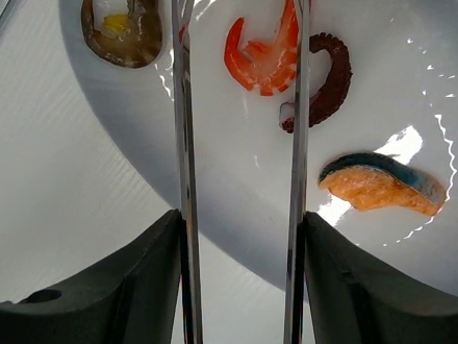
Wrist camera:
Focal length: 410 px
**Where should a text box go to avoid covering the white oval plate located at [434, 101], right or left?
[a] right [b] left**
b

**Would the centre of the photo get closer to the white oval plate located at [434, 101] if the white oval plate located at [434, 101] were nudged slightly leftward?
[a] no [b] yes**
b

